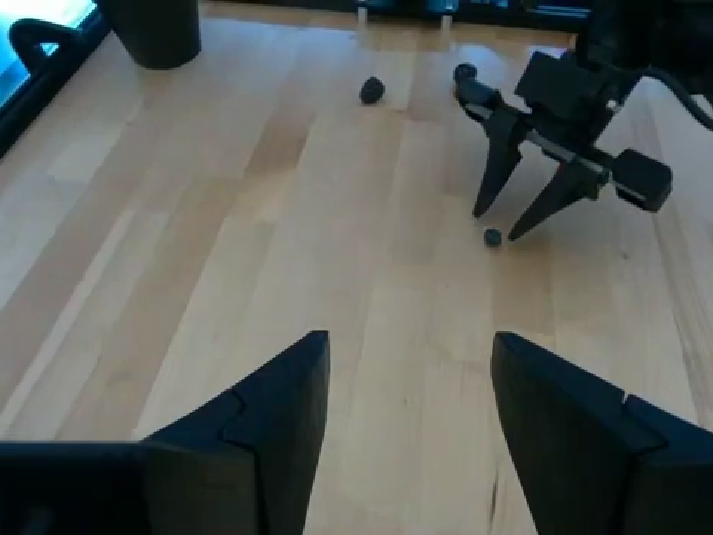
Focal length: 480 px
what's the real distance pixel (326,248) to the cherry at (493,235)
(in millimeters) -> 142 millimetres
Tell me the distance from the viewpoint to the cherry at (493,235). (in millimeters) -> 404 millimetres
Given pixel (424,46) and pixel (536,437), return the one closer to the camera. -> pixel (536,437)
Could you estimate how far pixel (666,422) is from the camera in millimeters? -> 65 millimetres
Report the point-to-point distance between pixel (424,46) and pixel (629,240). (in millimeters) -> 343 millimetres
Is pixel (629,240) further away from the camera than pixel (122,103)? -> nope
